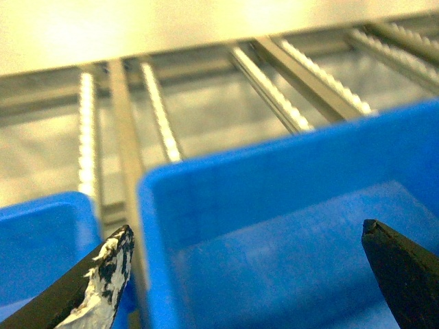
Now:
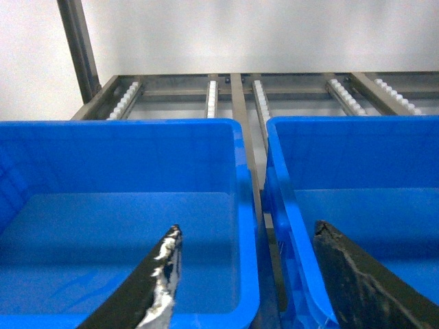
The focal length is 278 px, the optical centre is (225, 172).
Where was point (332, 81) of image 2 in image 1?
[235, 50]
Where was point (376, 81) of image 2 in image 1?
[282, 44]
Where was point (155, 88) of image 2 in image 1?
[4, 94]
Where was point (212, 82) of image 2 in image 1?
[86, 76]
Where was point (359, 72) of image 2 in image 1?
[262, 37]
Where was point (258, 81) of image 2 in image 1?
[146, 67]
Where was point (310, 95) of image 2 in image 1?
[214, 72]
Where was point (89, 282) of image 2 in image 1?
out of view
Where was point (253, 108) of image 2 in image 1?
[146, 99]
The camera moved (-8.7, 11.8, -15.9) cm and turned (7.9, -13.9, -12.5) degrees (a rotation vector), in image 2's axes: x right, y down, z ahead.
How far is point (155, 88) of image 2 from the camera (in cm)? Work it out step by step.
Same point in image 1: (4, 94)
Lens distortion: small
With the camera's turn undone = (4, 94) rotated by (-7.9, 13.9, 12.5) degrees = (116, 110)
Parallax in x = 116 - 155 = -39 px
Pixels from centre = 116 - 225 = -109 px
Depth = (focal length * move right - pixels from centre * move ahead) / parallax = (278 * (-8.7) - (-109) * (-15.9)) / (-39) = (-2418.6 - 1733.1) / (-39) = -4151.7 / (-39) = 106.5 cm
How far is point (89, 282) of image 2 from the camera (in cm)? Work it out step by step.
Same point in image 1: out of view, so can't triangulate
Depth ≈ 40.3 cm
